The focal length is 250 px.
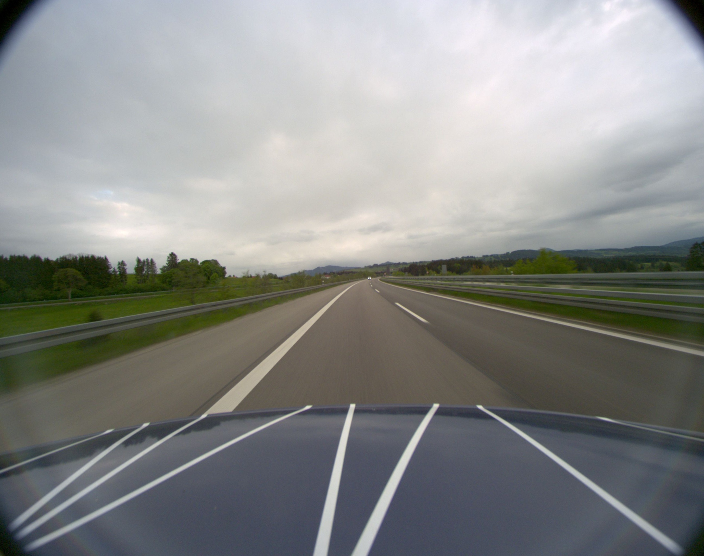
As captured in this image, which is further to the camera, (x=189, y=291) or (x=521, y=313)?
(x=189, y=291)

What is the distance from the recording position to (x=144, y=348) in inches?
245

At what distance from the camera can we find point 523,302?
10.1 metres

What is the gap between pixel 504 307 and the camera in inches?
432

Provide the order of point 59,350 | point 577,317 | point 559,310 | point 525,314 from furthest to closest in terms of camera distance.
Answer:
point 525,314
point 559,310
point 577,317
point 59,350

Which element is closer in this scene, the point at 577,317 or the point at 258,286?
the point at 577,317

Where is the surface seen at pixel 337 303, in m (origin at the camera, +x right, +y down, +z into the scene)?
(-1.04, 1.46, 15.86)

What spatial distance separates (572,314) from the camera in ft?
25.2

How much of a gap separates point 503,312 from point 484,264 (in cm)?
6542

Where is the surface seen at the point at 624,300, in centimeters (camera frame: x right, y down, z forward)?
(725, 53, 661)

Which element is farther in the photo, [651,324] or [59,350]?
[651,324]

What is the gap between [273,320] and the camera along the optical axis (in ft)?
33.7

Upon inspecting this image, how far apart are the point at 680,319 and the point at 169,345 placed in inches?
478

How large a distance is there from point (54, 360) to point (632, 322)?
42.2ft

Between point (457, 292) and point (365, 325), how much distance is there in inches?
416

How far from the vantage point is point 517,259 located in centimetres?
4913

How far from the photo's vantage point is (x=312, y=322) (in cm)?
942

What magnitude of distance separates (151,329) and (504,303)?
1302 centimetres

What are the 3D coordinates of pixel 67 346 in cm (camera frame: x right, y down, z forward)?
(-535, 122, 463)

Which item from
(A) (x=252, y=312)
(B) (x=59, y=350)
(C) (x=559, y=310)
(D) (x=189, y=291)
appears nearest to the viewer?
(B) (x=59, y=350)

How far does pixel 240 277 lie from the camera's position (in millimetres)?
27924

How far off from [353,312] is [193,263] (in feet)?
78.8

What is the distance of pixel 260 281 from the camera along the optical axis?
1333 inches
